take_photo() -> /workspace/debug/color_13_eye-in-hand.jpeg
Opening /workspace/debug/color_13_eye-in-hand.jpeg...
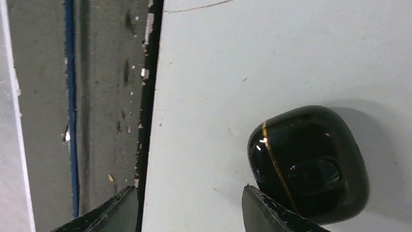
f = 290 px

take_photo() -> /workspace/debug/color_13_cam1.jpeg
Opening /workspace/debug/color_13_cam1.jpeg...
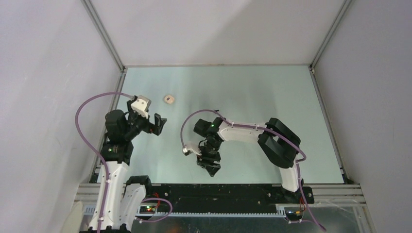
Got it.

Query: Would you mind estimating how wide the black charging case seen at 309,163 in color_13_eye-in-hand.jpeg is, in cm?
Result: 4.4
